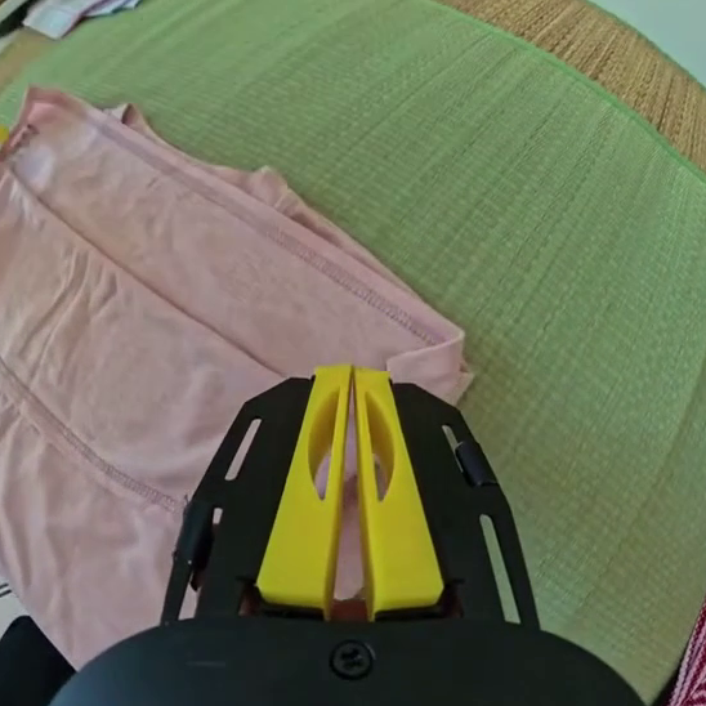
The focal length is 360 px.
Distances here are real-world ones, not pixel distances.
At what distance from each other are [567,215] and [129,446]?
0.453 m

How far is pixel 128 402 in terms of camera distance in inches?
10.59

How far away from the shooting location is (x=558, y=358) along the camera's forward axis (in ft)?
0.918

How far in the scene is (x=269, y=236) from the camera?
29.7 cm

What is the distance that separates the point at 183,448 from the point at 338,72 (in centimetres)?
42.4

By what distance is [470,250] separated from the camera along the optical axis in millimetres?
302

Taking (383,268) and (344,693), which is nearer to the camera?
(344,693)

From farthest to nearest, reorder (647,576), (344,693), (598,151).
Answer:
(598,151)
(647,576)
(344,693)

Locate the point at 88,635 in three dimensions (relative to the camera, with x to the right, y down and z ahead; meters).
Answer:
(-0.241, 0.247, 0.207)

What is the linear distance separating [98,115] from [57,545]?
49.9 cm

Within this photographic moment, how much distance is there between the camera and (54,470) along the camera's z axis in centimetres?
25.4

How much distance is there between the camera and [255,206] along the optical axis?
0.299 meters

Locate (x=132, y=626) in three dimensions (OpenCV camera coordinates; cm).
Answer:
(-19.1, 22.8, 21.7)

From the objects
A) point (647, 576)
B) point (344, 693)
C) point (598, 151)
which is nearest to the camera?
point (344, 693)

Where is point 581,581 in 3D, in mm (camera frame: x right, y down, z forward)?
(200, 194, 236)

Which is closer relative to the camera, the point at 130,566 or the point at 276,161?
the point at 130,566

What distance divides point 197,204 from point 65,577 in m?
0.371

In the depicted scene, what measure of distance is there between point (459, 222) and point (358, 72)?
22.8 cm

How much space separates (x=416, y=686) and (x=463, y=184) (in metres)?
0.360

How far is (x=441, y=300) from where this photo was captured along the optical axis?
0.957 feet

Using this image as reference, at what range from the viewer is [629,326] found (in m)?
0.284

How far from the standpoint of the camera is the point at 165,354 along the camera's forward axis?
27.7 centimetres
